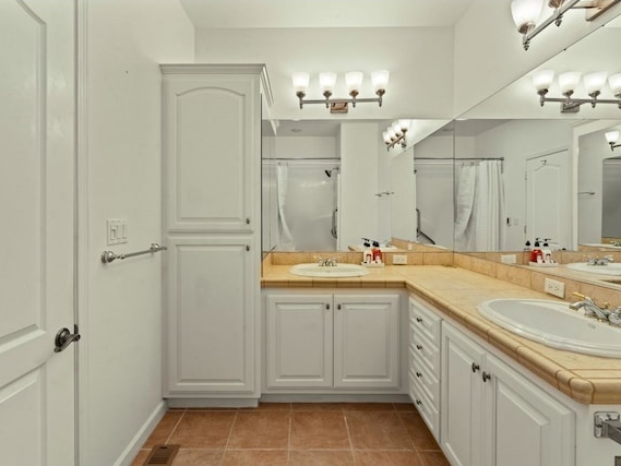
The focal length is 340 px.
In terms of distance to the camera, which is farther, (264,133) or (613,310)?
(264,133)

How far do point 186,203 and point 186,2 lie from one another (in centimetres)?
150

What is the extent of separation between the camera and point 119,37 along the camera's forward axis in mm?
1540

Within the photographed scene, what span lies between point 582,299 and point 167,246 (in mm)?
2116

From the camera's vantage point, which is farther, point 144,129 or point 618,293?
point 144,129

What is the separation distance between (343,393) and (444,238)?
143cm

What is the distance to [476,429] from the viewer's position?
1357 millimetres

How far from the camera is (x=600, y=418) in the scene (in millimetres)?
873

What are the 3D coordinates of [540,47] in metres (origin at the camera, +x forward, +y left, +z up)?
(1.91, -1.26, 1.02)

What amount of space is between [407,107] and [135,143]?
2.09m

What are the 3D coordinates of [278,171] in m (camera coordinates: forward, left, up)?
(2.70, 0.26, 0.49)

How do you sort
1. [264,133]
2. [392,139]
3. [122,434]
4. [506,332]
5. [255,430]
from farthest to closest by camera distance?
[392,139] > [264,133] > [255,430] > [122,434] > [506,332]

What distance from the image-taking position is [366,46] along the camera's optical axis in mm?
2724

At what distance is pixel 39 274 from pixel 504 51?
106 inches

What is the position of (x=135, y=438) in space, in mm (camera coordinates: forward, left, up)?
(1723, 919, -1077)

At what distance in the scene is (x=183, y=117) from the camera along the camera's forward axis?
2.05 m

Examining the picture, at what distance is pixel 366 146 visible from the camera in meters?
2.75

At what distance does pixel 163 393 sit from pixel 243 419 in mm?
538

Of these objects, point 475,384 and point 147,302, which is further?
point 147,302

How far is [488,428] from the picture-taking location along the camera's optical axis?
1276 mm

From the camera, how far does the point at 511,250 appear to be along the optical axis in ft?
6.92

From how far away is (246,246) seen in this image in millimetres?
2090

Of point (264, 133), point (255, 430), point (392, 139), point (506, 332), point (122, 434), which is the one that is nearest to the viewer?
point (506, 332)
